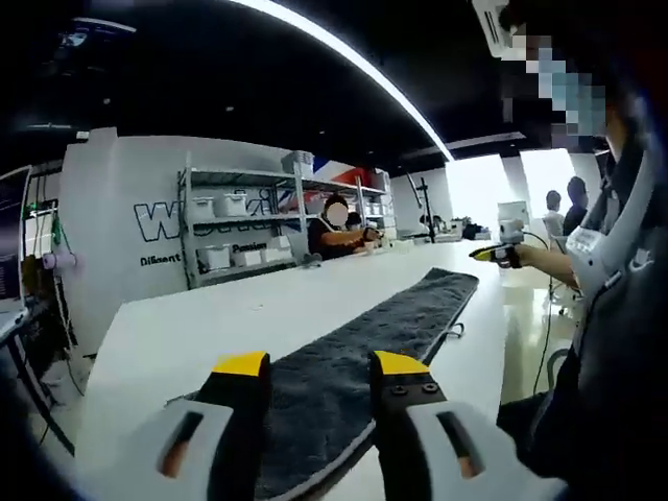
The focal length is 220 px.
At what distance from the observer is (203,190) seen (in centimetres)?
239.2

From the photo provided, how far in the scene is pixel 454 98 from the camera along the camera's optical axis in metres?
2.57

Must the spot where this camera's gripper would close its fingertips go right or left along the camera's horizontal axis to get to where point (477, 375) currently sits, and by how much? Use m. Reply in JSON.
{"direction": "right", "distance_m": 0.181}

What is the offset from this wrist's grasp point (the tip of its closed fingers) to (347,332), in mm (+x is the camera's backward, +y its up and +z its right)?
(-230, -83, 32)

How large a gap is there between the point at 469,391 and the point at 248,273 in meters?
2.80

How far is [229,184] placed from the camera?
8.566 ft

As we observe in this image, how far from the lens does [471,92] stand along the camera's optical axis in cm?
228.1

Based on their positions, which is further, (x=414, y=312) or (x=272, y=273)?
(x=272, y=273)

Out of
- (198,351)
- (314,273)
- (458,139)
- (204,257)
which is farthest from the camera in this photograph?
(458,139)

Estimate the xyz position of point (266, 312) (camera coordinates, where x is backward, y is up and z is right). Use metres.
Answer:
(-0.553, -0.158, -0.167)

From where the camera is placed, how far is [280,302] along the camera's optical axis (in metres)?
0.65

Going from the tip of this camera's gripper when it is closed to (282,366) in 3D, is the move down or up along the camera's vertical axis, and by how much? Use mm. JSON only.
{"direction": "down", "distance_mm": 97}

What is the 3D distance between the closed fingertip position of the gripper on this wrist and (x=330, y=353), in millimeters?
189

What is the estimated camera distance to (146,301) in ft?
2.44

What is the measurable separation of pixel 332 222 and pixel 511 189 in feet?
17.41

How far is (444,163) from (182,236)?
21.889 feet

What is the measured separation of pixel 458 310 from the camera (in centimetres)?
37.6

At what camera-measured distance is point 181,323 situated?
1.594 feet

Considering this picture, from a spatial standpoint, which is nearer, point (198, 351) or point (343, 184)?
point (198, 351)

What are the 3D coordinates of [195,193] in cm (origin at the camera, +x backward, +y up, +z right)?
(-232.2, 74.4, -167.9)

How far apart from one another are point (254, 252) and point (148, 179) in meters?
1.66

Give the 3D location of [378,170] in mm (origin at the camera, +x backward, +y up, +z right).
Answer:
(-5364, 2143, 1269)

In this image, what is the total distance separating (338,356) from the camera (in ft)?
0.92

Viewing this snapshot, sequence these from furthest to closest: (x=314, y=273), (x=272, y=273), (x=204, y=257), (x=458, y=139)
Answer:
(x=458, y=139) > (x=204, y=257) > (x=272, y=273) > (x=314, y=273)

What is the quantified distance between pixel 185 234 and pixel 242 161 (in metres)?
1.38

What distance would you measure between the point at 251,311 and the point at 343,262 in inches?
34.12
